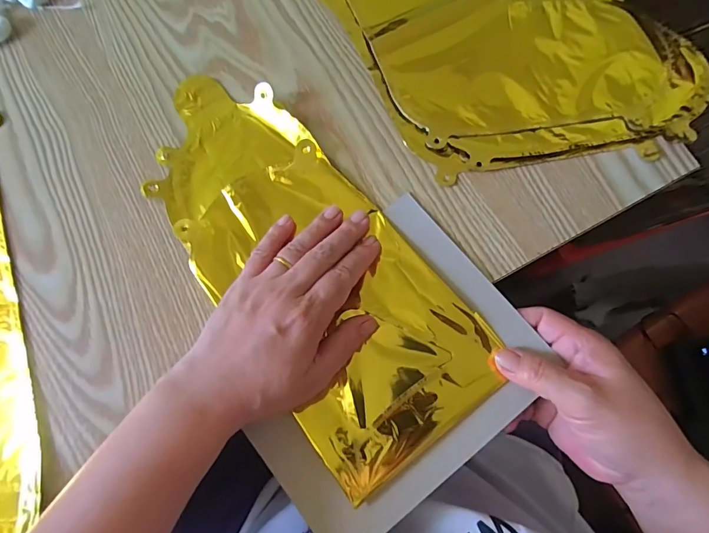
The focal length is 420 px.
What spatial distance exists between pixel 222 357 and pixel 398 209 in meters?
0.160

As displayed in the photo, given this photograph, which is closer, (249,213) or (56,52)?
(249,213)

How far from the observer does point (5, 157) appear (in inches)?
13.14

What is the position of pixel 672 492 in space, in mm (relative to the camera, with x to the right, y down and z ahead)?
(176, 125, 235)

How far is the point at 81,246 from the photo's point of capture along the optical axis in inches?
12.43

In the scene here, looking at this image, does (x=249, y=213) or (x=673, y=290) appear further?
(x=673, y=290)

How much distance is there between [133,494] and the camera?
8.43 inches

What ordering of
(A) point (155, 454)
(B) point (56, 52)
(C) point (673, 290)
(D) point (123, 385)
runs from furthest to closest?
(C) point (673, 290) > (B) point (56, 52) > (D) point (123, 385) > (A) point (155, 454)

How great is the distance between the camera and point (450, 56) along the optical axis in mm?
340

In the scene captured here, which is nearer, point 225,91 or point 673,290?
point 225,91

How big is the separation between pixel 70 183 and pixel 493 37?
0.352 meters

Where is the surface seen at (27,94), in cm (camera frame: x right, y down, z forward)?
(-26.7, -14.1, 34.7)

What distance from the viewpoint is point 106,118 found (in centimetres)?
34.0

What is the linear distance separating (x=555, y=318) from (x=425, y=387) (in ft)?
0.323

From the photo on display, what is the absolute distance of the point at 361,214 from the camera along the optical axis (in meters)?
0.306

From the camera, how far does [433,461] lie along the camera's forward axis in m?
0.275

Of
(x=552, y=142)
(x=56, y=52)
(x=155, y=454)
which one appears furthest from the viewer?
(x=56, y=52)

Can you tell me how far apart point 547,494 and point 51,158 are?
0.492 metres

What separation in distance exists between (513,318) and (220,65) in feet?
0.989

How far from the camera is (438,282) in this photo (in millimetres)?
297

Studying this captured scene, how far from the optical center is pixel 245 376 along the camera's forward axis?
0.794ft

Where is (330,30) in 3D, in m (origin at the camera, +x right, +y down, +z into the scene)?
(-0.020, -0.197, 0.354)

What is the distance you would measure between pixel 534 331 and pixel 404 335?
3.43 inches
